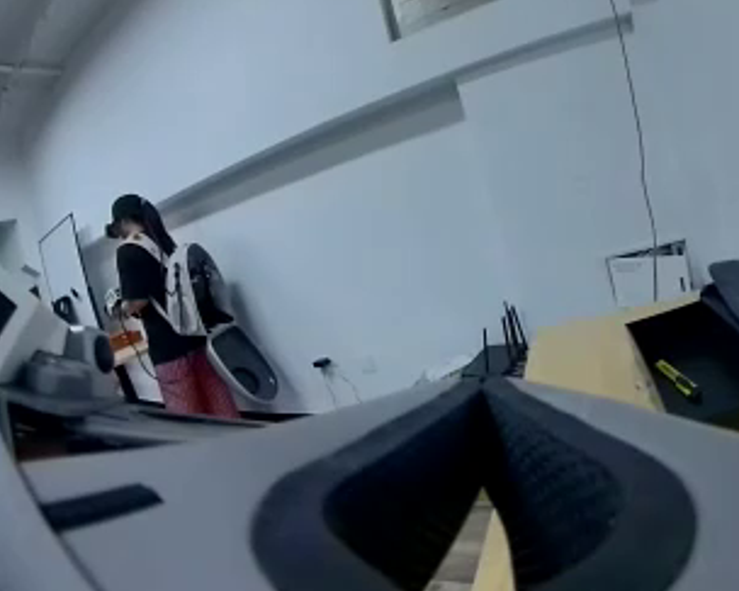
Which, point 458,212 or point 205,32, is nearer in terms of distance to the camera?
point 458,212

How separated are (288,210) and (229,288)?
69.0 centimetres

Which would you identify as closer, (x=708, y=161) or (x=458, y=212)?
(x=708, y=161)

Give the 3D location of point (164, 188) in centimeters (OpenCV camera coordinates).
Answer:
(-124.9, -57.0, 212.3)

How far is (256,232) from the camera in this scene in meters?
1.97

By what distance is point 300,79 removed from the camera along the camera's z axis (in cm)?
141.6

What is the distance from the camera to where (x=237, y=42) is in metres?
1.56

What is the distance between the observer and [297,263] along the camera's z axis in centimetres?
187.6

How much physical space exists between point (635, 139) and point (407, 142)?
87.3 cm

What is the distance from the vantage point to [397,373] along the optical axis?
1783 mm

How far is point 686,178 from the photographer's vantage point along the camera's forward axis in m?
0.83

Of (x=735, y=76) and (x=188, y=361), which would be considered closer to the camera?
(x=735, y=76)

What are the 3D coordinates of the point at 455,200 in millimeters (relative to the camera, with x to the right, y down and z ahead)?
(323, -360, 1351)

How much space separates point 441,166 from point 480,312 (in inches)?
23.99

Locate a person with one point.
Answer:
[154, 307]

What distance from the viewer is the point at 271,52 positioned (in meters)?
1.46

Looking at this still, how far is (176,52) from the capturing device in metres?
1.81

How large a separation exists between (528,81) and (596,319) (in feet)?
2.83
